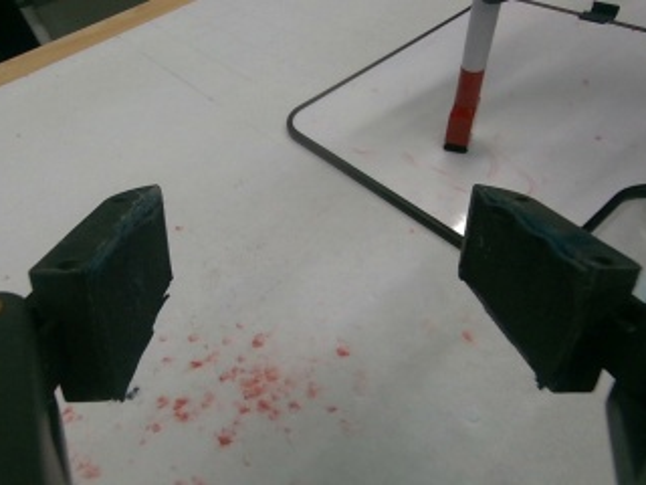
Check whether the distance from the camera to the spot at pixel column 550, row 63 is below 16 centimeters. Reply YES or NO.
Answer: NO
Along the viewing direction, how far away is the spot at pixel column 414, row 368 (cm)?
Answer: 15.7
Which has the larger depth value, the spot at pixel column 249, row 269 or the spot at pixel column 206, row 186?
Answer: spot at pixel column 206, row 186
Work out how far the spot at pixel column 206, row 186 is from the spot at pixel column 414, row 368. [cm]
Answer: 13.8
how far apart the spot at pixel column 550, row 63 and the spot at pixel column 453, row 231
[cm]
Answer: 14.7
